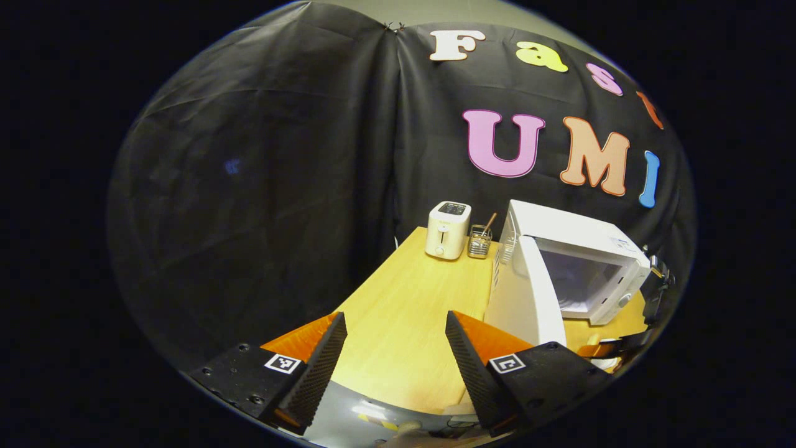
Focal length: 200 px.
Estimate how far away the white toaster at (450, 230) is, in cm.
63.0
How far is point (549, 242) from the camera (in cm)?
27.5
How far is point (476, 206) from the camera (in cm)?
76.8
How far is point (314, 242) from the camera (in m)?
0.53
